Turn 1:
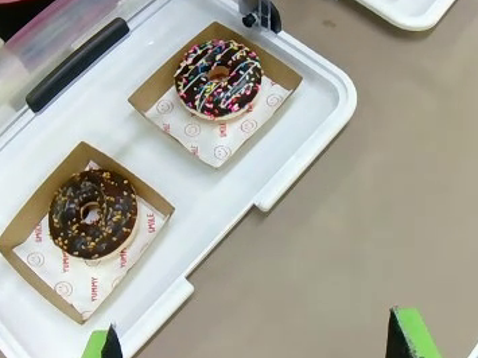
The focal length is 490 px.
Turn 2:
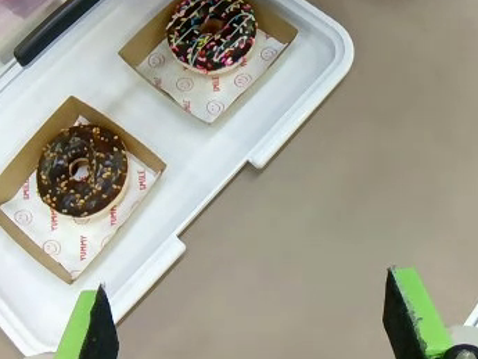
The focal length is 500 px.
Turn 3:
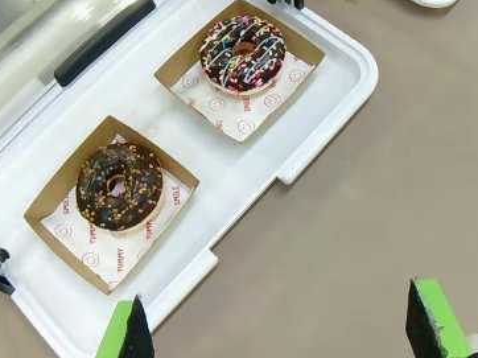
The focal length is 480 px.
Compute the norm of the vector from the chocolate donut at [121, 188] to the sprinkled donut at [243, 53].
Looks like 191mm.
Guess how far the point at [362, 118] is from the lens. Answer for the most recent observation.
Maybe 512mm.
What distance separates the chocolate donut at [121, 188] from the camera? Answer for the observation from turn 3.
About 466mm.
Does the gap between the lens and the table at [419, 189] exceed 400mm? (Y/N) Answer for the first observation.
Y.
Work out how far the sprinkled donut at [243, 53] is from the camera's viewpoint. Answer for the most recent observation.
It's about 498mm away.
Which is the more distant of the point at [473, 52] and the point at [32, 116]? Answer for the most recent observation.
The point at [473, 52].
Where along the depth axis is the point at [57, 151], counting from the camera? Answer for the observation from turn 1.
Estimated at 514mm.
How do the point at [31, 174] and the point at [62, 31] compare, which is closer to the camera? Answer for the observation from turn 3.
The nearer one is the point at [62, 31].
